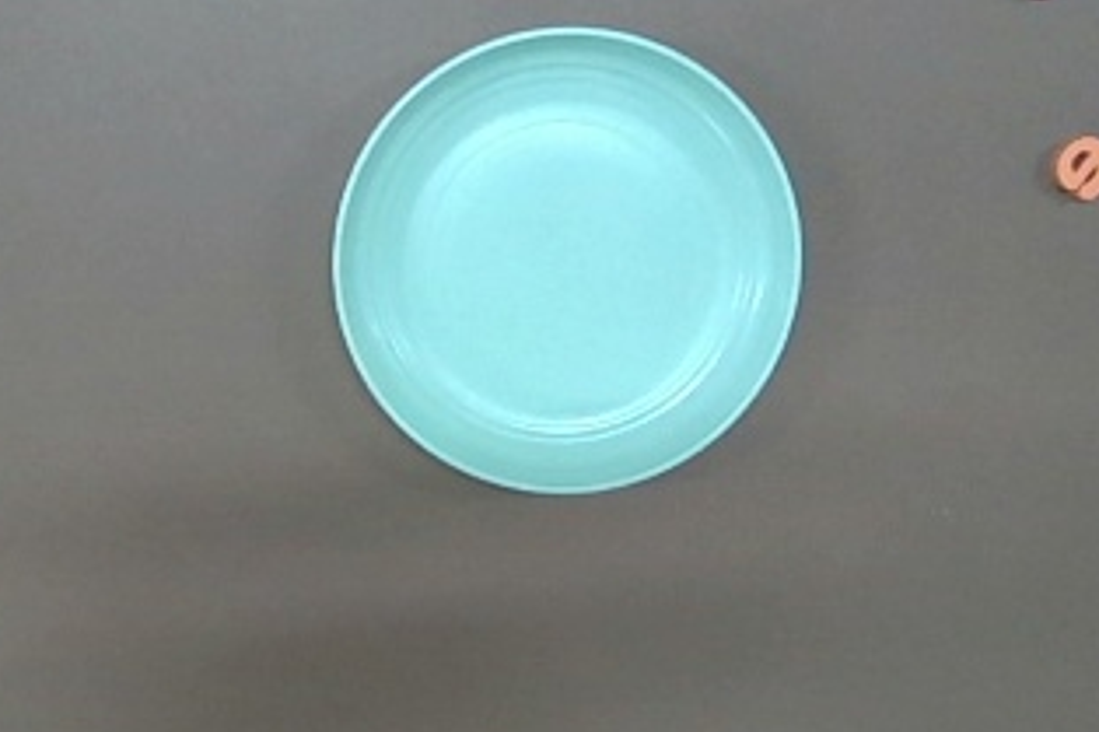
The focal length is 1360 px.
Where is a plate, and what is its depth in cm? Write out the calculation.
Pixel: (572, 211)
Edges: (334, 260), (799, 260)
Span in the image = 799 - 334 = 465 px
Real span: about 19.6 cm
Distance from the camera = focal length * real span / span in the image = 1360 * 19.6 / 465 = 57.3 cm
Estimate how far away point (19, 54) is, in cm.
58.2
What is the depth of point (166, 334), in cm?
60.1
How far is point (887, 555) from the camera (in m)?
0.616
